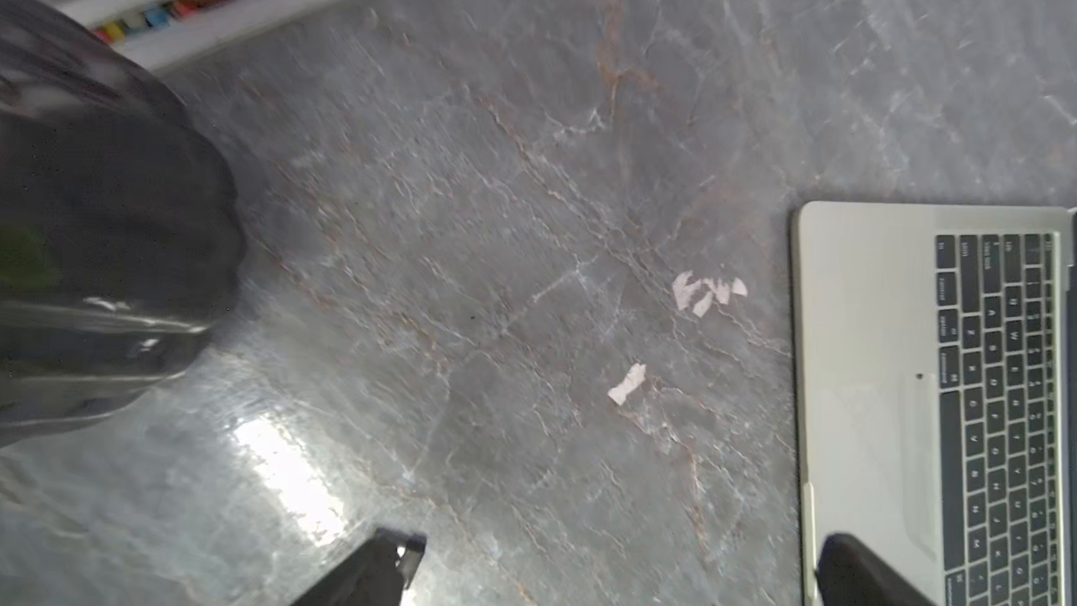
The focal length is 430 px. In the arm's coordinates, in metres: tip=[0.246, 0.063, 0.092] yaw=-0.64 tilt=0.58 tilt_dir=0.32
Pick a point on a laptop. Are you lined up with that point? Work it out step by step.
Laptop: pixel (1015, 482)
Going straight down, the gripper lands at: (526, 450)
Offset right in the picture ≈ 0.292 m
Offset up in the picture ≈ -0.043 m
Picture right, in the arm's axes = (cos(yaw), sin(yaw)) = (cos(-0.64), sin(-0.64)) = (0.802, -0.597)
Picture up, in the arm's axes = (-sin(yaw), cos(yaw)) = (0.597, 0.802)
Move = offset right × picture right + offset up × picture up = 0.292 × (0.802, -0.597) + (-0.043) × (0.597, 0.802) = (0.209, -0.209) m
New position = tip + move = (0.246, 0.063) + (0.209, -0.209) = (0.455, -0.146) m
Length of the move = √(0.209² + (-0.209)²) = 0.296 m
Lined up (within 0.02 m)? 0.296 ≥ 0.02, so no
